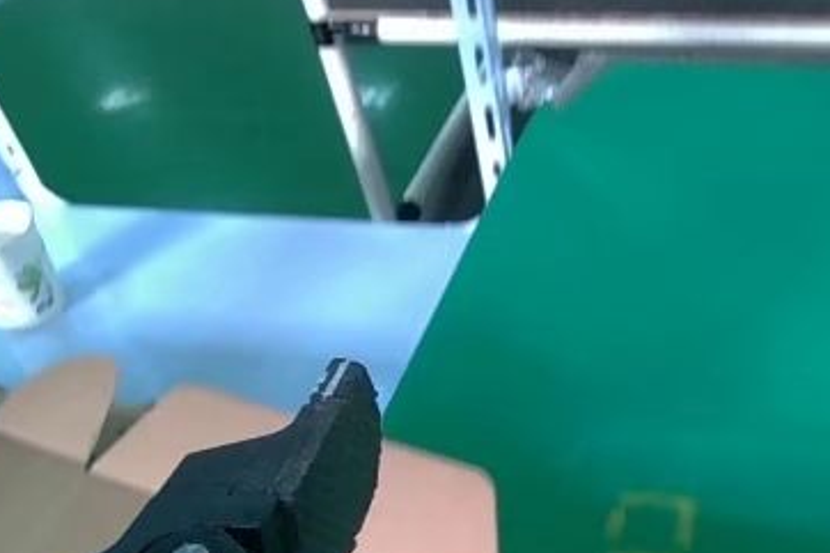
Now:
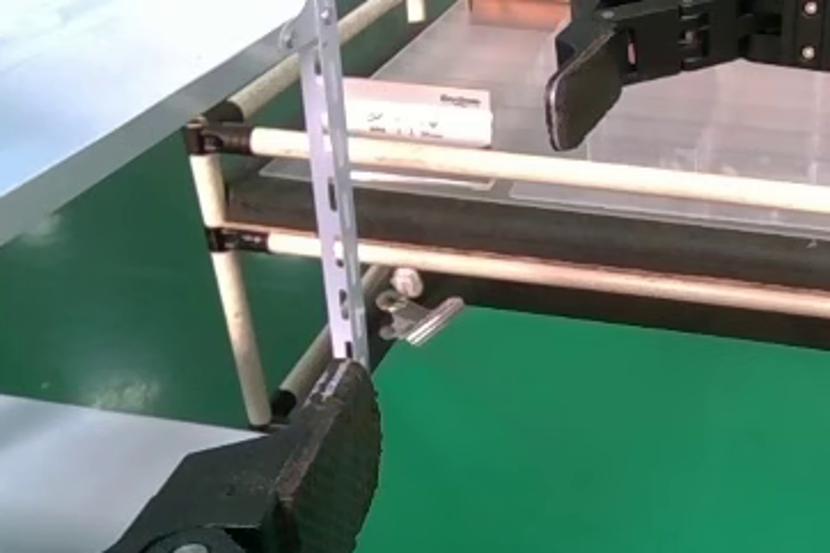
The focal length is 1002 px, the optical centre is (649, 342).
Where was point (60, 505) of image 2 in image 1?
[209, 310]
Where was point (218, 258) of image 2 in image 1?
[327, 54]
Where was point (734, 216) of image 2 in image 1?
out of view
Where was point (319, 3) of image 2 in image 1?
out of view
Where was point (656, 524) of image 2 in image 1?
out of view
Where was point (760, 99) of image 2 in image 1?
out of view
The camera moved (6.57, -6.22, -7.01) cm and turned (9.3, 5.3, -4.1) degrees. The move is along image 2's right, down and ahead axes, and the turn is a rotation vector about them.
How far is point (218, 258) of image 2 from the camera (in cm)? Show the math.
Match in image 1: (327, 54)
Lens distortion: small
Corrected for the turn = (327, 54) rotated by (-9.3, -5.3, 4.1) degrees = (251, 192)
Parallax in y = 192 - 258 = -66 px
Pixels from centre = 192 - 342 = -150 px
Depth = (focal length * move down - pixels from centre * move ahead) / parallax = (1002 * (-6.22) - (-150) * (-7.01)) / (-66) = (-6232.44 - 1051.5) / (-66) = -7283.94 / (-66) = 110.4 cm
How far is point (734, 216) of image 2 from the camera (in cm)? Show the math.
Match in image 1: out of view, so can't triangulate
Depth by eye ~ 103.2 cm
